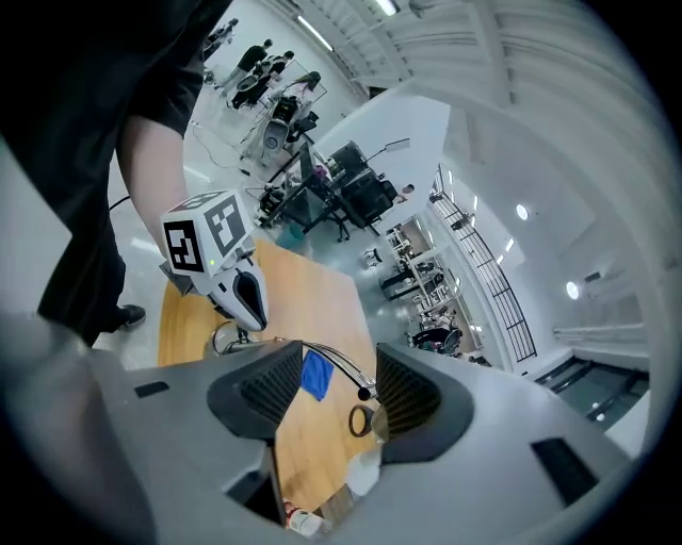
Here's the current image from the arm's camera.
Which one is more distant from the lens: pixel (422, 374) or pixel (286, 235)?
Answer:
Pixel (286, 235) is the more distant one.
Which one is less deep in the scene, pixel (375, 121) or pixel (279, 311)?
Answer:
Pixel (279, 311) is closer to the camera.
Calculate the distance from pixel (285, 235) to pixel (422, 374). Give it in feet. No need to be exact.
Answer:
Straight line: 6 feet.
